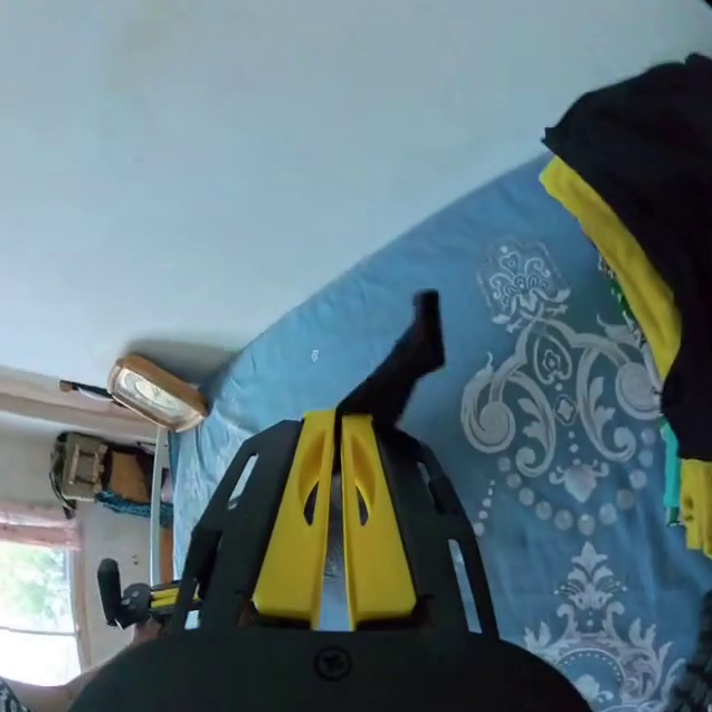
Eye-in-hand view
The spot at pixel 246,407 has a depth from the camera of 73.7 centimeters.
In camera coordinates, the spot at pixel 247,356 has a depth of 79.0 centimeters.
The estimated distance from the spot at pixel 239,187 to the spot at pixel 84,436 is 247.3 centimeters.
